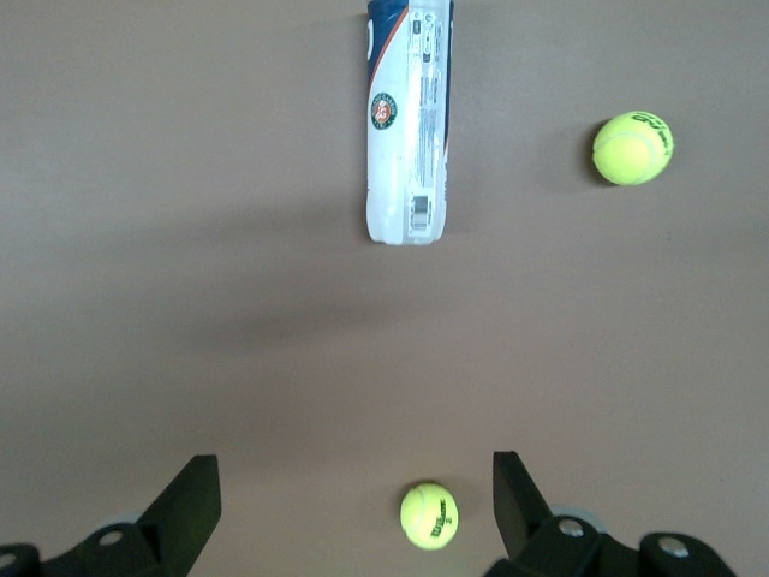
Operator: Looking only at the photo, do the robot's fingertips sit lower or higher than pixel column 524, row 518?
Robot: The robot's fingertips are higher in the photo.
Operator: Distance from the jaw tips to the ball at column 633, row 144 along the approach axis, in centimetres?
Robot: Estimated 26.1 centimetres.
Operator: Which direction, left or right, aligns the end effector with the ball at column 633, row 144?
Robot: My answer: right.
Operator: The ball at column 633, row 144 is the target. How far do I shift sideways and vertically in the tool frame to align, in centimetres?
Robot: The gripper should go 23.1 centimetres to the right and 15.9 centimetres up.
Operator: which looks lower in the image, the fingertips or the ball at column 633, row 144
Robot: In the image, the fingertips appear lower than the ball at column 633, row 144.
